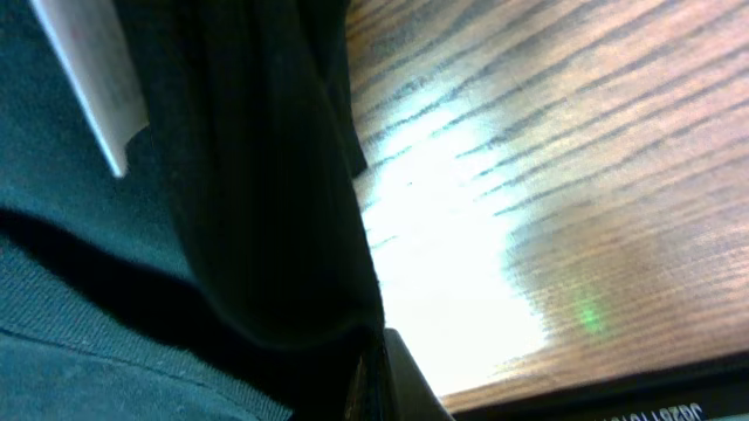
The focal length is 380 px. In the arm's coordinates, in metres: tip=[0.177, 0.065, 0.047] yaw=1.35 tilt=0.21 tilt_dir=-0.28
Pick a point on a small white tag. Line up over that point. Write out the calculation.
Small white tag: at (82, 27)
Spot straight below the gripper: (373, 211)
Error right in the image ≈ -0.082 m
Error up in the image ≈ 0.063 m
Image right, in the arm's axes = (cos(yaw), sin(yaw)) = (cos(1.35), sin(1.35)) = (0.219, 0.976)
Image up, in the arm's axes = (-sin(yaw), cos(yaw)) = (-0.976, 0.219)
Move = error right * image right + error up * image up = -0.082 * (0.219, 0.976) + 0.063 * (-0.976, 0.219) = (-0.079, -0.066) m
Goal = tip + move = (0.177, 0.065) + (-0.079, -0.066) = (0.098, -0.001) m
Length of the move = sqrt((-0.079)^2 + (-0.066)^2) = 0.103 m
Lined up before the move (within 0.02 m)? 0.103 >= 0.02, so no
